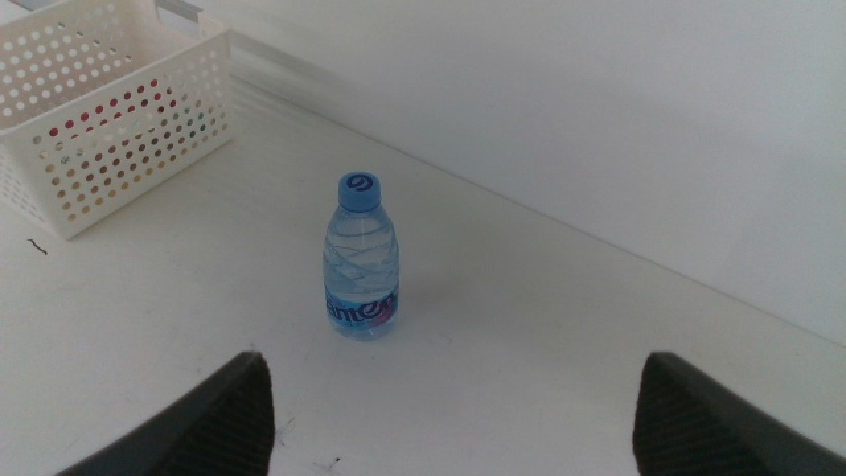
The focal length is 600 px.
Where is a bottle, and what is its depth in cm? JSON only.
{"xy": [360, 258], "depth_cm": 47.0}
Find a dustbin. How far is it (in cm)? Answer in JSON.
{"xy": [114, 107], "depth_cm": 56.4}
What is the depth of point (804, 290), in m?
0.565
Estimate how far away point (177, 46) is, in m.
0.703
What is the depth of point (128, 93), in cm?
57.1
